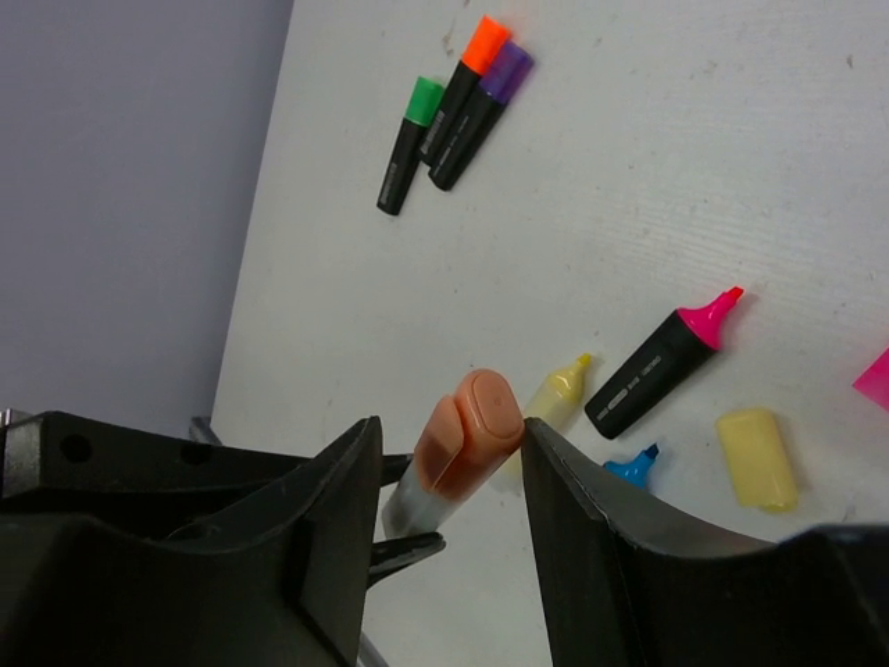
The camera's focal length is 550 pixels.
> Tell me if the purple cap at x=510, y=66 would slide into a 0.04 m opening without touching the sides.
Yes
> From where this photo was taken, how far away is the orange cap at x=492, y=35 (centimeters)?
35.8
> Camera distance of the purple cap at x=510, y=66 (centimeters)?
34.5
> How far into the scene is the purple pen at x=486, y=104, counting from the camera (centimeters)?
35.6
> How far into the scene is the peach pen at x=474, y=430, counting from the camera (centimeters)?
13.2
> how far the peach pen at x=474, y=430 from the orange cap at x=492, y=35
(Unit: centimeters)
31.9
